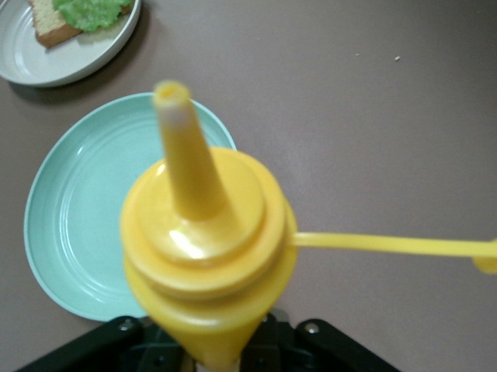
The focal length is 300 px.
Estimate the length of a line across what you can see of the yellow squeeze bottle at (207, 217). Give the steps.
True span ~ 4.9 cm
Opposite edges: (132, 291), (261, 164)
Apparent span = sqrt((261 - 132)**2 + (291 - 164)**2) = 181 px
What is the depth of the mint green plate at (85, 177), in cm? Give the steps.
True span ~ 18.6 cm
Opposite edges: (79, 315), (102, 106)
Apparent span = sqrt((102 - 79)**2 + (315 - 106)**2) = 210 px
Distance = focal length * true span / apparent span = 300 * 18.6 / 210 = 26.6 cm
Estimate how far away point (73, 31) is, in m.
0.355
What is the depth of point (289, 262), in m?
0.086
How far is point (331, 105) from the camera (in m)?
0.273
